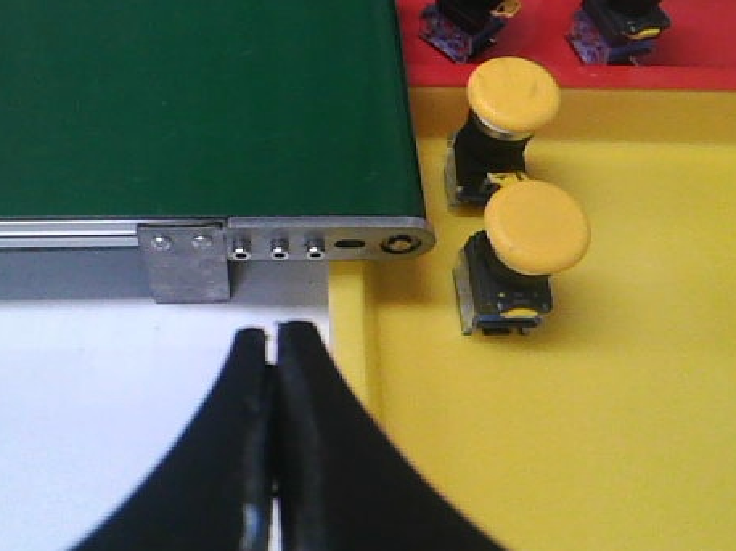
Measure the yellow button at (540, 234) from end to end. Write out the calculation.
Actual size: about 3.5 cm
Endpoints: (515, 183), (558, 270)
Apparent size = sqrt((558 - 515)^2 + (270 - 183)^2) = 97 px
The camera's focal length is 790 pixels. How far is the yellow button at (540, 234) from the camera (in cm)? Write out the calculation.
Distance = focal length * actual size / apparent size = 790 * 3.5 / 97 = 28.5 cm
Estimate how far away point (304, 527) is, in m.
0.071
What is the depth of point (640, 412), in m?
0.328
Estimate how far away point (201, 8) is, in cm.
35.5
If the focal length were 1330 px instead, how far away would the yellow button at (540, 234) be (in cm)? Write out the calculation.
Distance = focal length * actual size / apparent size = 1330 * 3.5 / 97 = 48.0 cm
